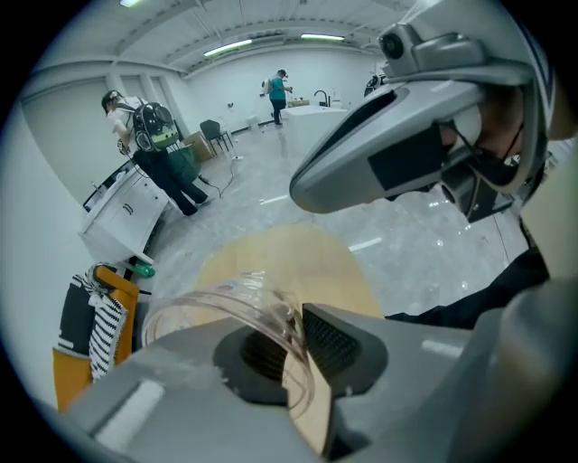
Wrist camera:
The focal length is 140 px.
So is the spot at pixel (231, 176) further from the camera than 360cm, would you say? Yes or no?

no

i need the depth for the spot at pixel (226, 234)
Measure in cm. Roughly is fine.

I'd estimate 107cm.

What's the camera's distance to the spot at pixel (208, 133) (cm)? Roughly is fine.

Approximately 208cm.

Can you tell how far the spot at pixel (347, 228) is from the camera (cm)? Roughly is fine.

93cm from the camera.

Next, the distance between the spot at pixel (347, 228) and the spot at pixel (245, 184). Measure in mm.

About 1257mm apart.

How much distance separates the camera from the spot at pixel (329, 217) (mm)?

Its depth is about 1013mm.

